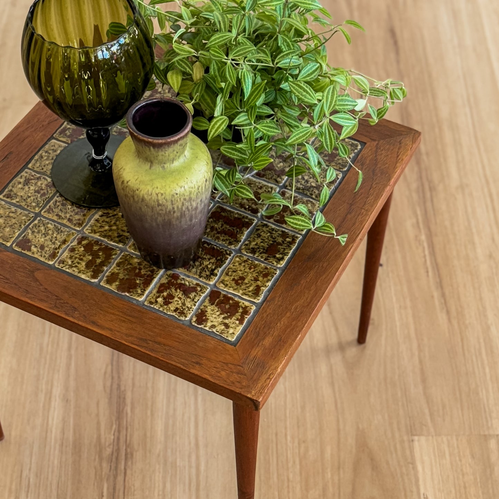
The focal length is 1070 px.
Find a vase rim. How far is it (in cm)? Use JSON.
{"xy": [159, 139], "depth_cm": 95.4}
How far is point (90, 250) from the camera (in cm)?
110.2
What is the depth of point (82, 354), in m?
1.457
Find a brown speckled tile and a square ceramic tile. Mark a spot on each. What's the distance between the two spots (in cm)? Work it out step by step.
Brown speckled tile: at (176, 295), depth ≈ 107.1 cm
Square ceramic tile: at (87, 258), depth ≈ 109.6 cm
Gap in the image plane ≈ 10.0 cm
Depth gap = 109.6 - 107.1 = 2.5 cm
Total distance = sqrt(gap in the image plane^2 + depth gap^2) = sqrt(10.0^2 + 2.5^2) = 10.3 cm
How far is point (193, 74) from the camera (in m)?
1.060
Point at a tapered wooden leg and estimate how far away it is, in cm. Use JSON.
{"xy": [372, 268], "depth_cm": 138.0}
